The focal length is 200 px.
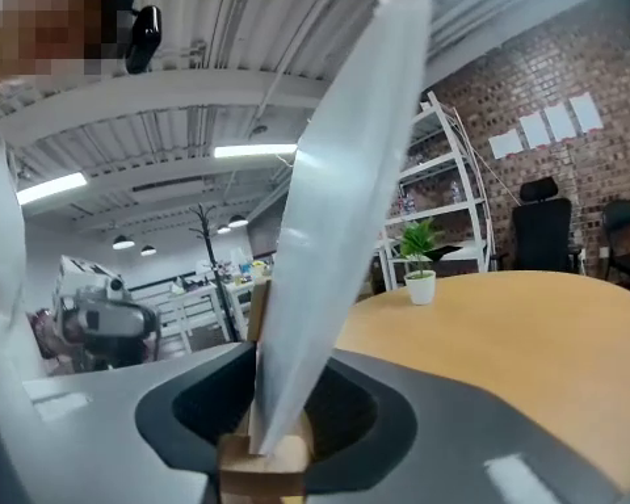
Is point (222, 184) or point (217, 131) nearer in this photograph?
point (217, 131)

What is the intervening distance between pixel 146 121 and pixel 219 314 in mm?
2751

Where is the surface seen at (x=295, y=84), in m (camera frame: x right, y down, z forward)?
(-0.166, -2.069, 2.010)

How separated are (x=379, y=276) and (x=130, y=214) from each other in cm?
554.9

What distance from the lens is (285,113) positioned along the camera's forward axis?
8.790 ft

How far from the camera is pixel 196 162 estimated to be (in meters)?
2.993

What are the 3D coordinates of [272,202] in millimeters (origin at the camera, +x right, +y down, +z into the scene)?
(-1016, -1198, 4621)

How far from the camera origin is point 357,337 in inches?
22.78

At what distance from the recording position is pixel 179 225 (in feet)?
14.073

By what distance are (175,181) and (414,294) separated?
4.150 meters

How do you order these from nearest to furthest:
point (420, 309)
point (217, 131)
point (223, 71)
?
point (420, 309) → point (223, 71) → point (217, 131)

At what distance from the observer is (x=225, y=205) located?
14.905 ft

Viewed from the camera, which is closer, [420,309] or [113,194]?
[420,309]

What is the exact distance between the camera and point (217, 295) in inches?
90.52

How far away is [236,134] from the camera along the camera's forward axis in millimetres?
2832

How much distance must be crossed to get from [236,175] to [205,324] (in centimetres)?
318.3

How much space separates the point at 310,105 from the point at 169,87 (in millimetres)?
1699

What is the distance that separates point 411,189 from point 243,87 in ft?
7.724

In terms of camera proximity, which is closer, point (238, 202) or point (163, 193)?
point (163, 193)

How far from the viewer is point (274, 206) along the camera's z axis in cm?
460.9

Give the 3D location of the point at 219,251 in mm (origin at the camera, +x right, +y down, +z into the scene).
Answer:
(-2280, -12, 4404)

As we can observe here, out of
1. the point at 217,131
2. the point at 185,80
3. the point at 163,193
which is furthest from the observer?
the point at 163,193

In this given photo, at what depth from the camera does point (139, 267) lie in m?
3.753
